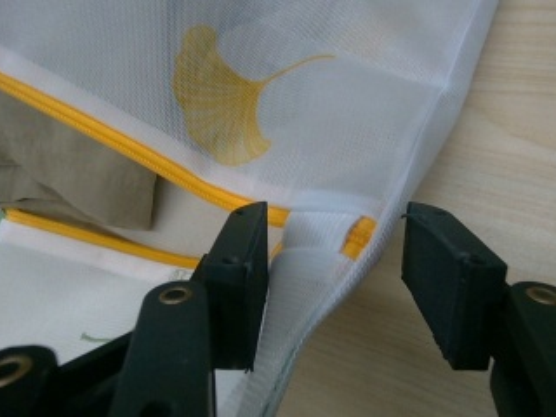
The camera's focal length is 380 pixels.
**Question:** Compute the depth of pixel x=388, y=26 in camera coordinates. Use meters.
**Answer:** Approx. 0.163 meters

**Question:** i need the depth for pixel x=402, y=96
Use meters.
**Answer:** Approx. 0.154 meters

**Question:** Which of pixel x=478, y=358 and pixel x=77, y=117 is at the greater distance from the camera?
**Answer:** Pixel x=77, y=117

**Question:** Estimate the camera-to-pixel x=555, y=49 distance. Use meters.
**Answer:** Approx. 0.147 meters

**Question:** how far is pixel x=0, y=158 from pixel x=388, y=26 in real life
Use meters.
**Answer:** Approx. 0.207 meters

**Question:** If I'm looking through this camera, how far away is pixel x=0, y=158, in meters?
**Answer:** Approx. 0.209 meters

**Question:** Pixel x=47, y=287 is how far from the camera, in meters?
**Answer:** Approx. 0.186 meters

